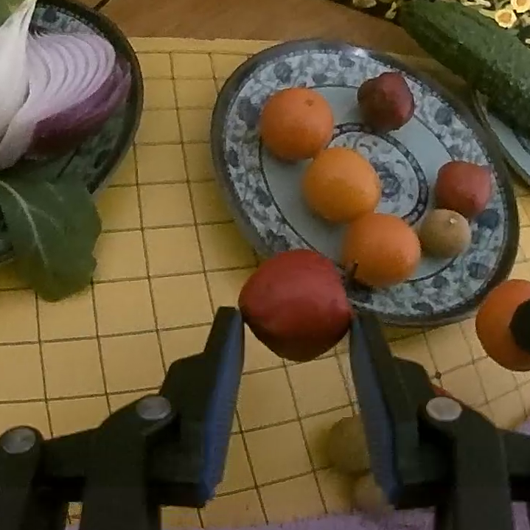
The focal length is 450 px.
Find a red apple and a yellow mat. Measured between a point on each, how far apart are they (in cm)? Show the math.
Red apple: at (297, 304), depth ~ 11.3 cm
Yellow mat: at (32, 367), depth ~ 14.0 cm
Difference across the image ~ 10.4 cm
Depth difference = 14.0 - 11.3 = 2.7 cm
Straight-line distance = sqrt(difference across the image**2 + depth difference**2) = sqrt(10.4**2 + 2.7**2) = 10.7 cm
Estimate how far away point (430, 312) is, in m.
0.190
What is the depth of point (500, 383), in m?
0.198
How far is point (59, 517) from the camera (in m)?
0.061
